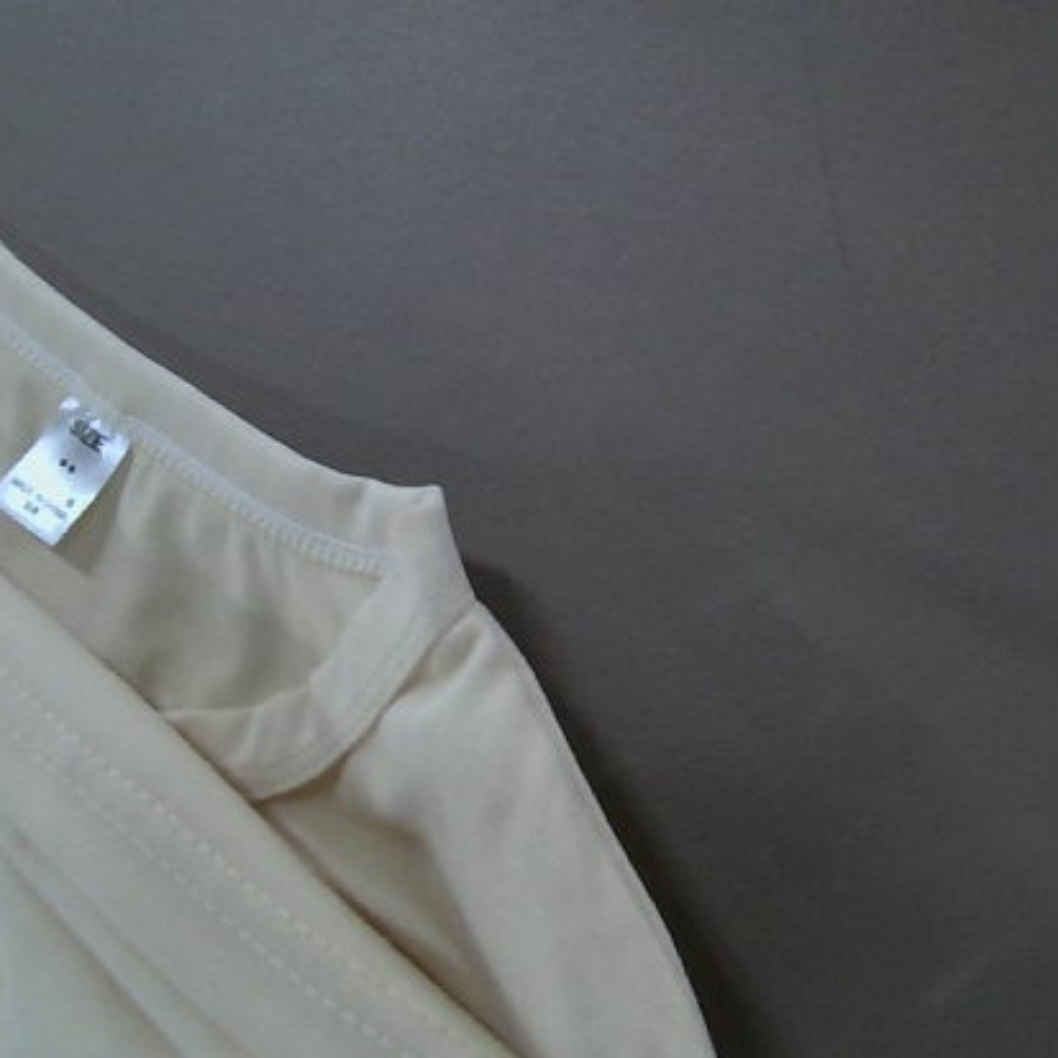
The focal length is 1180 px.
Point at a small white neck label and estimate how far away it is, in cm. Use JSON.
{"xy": [80, 449], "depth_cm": 23.3}
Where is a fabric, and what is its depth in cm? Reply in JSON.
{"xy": [160, 872], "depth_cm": 19.6}
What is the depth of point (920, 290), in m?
0.190
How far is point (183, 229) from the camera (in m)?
0.237
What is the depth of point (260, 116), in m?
0.234
